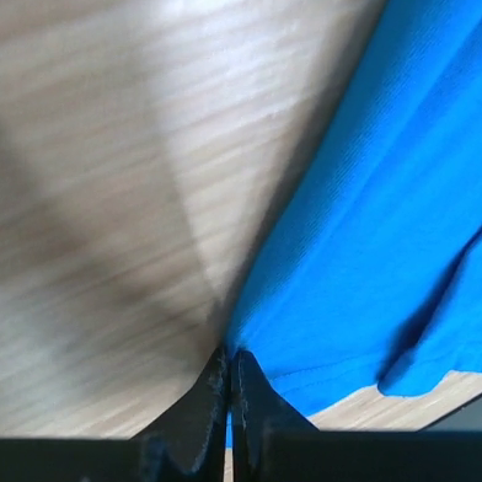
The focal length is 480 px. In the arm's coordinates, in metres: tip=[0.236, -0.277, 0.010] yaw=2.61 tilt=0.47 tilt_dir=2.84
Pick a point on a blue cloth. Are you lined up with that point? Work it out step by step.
Blue cloth: at (458, 210)
Going straight down, the gripper lands at: (231, 355)
Offset right in the picture ≈ 0.077 m
Offset up in the picture ≈ 0.033 m
Picture right, in the arm's axes = (cos(yaw), sin(yaw)) = (cos(2.61), sin(2.61)) = (-0.862, 0.507)
Picture up, in the arm's axes = (-sin(yaw), cos(yaw)) = (-0.507, -0.862)
Move = offset right × picture right + offset up × picture up = 0.077 × (-0.862, 0.507) + 0.033 × (-0.507, -0.862) = (-0.083, 0.011) m
Target = tip + move = (0.236, -0.277) + (-0.083, 0.011) = (0.153, -0.266) m
Length of the move = √((-0.083)² + 0.011²) = 0.084 m
Lined up (within 0.02 m)? 0.084 ≥ 0.02, so no
